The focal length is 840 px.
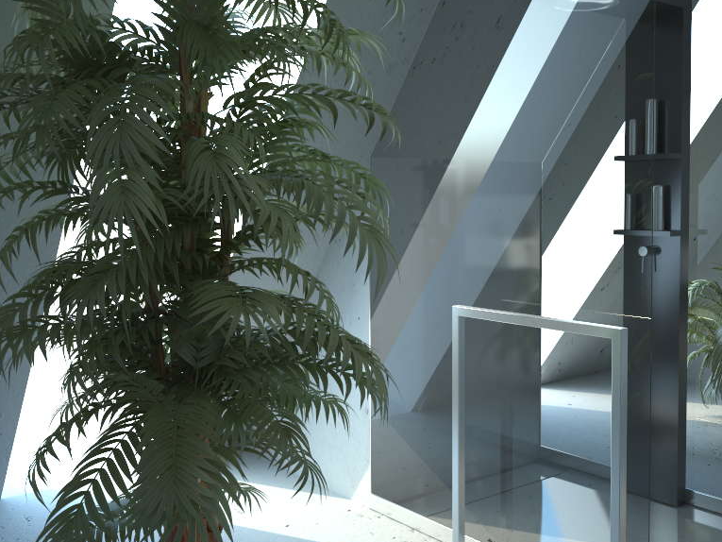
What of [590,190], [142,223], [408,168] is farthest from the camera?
[408,168]

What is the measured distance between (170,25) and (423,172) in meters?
1.38

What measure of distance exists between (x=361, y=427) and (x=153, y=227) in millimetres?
1825

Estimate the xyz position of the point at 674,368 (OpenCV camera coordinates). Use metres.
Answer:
(1.22, 0.38, 3.27)

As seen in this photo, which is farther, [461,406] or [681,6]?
[681,6]

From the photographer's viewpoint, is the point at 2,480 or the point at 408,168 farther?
the point at 2,480

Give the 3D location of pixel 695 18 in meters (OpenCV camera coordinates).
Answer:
(1.28, -0.96, 3.17)

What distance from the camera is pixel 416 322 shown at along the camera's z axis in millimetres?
3019

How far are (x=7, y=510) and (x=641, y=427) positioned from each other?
2.42 meters

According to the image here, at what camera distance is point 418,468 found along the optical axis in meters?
3.06

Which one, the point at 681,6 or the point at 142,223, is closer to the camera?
the point at 142,223

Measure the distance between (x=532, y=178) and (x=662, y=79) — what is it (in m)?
1.04

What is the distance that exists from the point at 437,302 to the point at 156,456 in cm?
163

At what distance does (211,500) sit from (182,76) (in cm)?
86

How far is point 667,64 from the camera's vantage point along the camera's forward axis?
320cm

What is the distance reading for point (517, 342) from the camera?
2.64m

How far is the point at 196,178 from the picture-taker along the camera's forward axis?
1405mm

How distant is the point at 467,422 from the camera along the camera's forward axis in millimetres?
2844

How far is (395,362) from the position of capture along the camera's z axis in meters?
3.12

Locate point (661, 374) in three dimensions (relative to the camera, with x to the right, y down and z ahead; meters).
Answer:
(1.18, 0.41, 3.32)

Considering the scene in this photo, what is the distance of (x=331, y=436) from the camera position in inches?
137

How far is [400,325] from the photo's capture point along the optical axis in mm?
3090

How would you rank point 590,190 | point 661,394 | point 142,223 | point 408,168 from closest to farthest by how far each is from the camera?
point 142,223 → point 590,190 → point 408,168 → point 661,394
